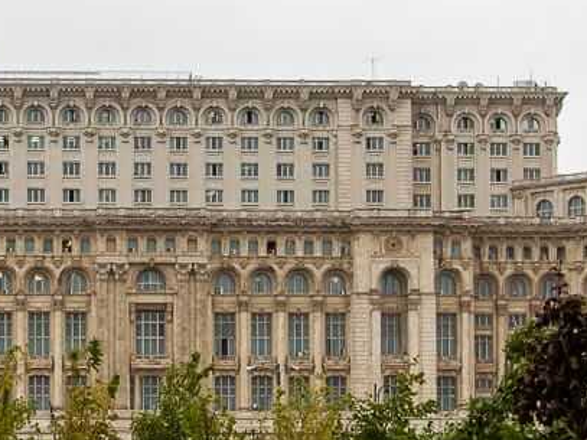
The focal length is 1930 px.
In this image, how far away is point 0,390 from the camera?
61.7 meters

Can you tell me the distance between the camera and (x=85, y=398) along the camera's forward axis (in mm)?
69357

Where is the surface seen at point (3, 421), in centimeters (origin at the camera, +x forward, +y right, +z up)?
(6029, -912, -637)

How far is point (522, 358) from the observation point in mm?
36264

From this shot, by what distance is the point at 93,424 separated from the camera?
7330 centimetres

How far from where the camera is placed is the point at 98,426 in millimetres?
69268

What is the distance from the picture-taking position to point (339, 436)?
71753 millimetres

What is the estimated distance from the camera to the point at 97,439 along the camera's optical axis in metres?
69.5

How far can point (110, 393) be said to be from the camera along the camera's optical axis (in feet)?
250

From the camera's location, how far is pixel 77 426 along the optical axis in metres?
67.8
